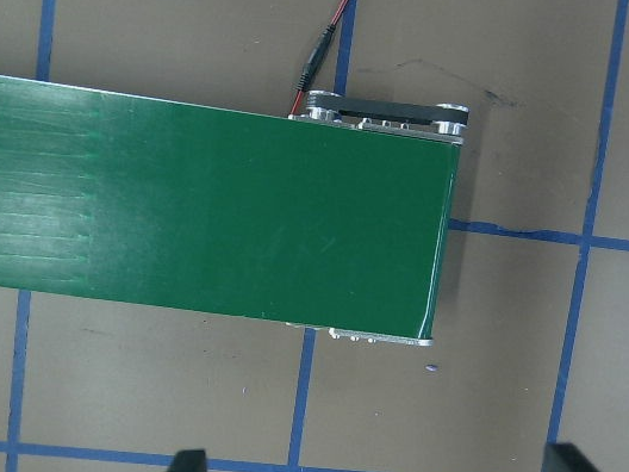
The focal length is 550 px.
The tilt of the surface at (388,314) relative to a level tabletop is 1°.
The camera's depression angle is 85°.
